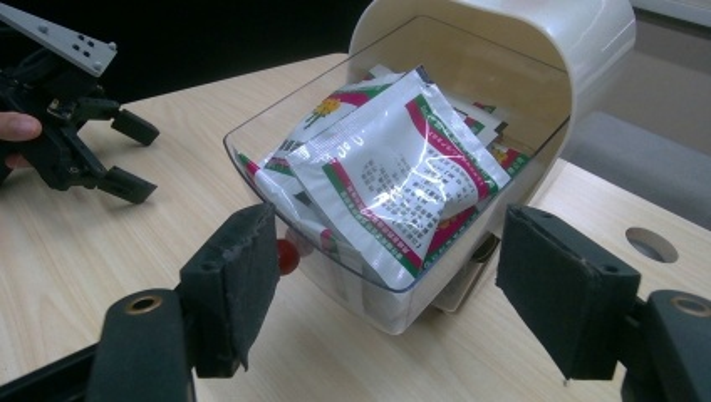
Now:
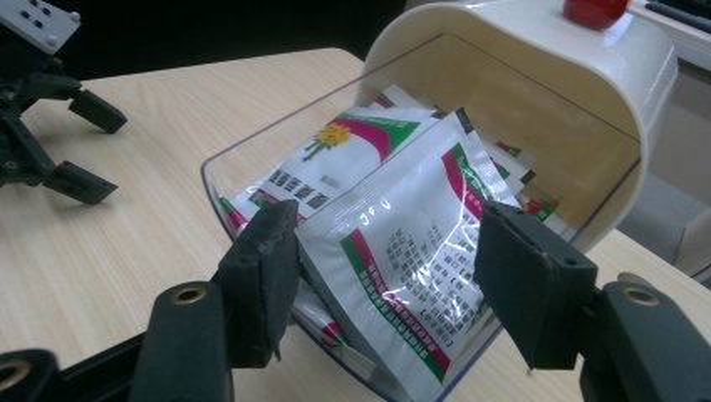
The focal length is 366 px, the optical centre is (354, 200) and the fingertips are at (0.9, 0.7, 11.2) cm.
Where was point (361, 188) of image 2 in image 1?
[336, 127]
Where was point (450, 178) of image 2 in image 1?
[414, 121]
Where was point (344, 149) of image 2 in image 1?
[334, 114]
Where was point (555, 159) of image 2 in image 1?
[530, 113]
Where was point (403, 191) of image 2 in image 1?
[372, 131]
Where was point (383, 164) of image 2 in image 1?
[354, 111]
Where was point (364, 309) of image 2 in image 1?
[346, 220]
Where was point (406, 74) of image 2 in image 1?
[390, 55]
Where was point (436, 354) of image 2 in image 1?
[409, 255]
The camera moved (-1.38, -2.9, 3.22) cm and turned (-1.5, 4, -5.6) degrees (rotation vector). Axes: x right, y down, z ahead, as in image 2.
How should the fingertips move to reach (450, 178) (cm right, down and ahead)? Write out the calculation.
Match in image 1: (414, 121)
Lens distortion: small
Without the rotation = (414, 121) rotated by (1.5, -4, 5.6) degrees = (396, 117)
Parallax in y = 117 - 178 = -61 px
Pixels from centre = 117 - 200 = -83 px
Depth = (focal length · move down - pixels from centre · move ahead) / parallax = (366 · (-2.9) - (-83) · 3.22) / (-61) = (-1061.4 - (-267.26)) / (-61) = -794.14 / (-61) = 13.0 cm
Right of the camera = (x - centre x) · depth / focal length = (450 - 354) · 13.0 / 366 = 3.4 cm
Down from the camera = (y - centre y) · depth / focal length = (178 - 200) · 13.0 / 366 = -0.8 cm
Offset = (right, down, depth) - fingertips = (3.4, -0.8, 13.0) - (0.9, 0.7, 11.2) = (2.5, -1.5, 1.8) cm
If I closed now, would that point be between the fingertips? no
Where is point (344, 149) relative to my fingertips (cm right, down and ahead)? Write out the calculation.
Match in image 1: (334, 114)
Lens distortion: small
Without the rotation = (334, 114) rotated by (1.5, -4, 5.6) degrees = (317, 101)
Parallax in y = 101 - 149 = -48 px
Pixels from centre = 101 - 200 = -99 px
Depth = (focal length · move down - pixels from centre · move ahead) / parallax = (366 · (-2.9) - (-99) · 3.22) / (-48) = (-1061.4 - (-318.78)) / (-48) = -742.62 / (-48) = 15.5 cm
Right of the camera = (x - centre x) · depth / focal length = (344 - 354) · 15.5 / 366 = -0.4 cm
Down from the camera = (y - centre y) · depth / focal length = (149 - 200) · 15.5 / 366 = -2.2 cm
Offset = (right, down, depth) - fingertips = (-0.4, -2.2, 15.5) - (0.9, 0.7, 11.2) = (-1.3, -2.9, 4.3) cm
If I closed now, would that point be between the fingertips? no
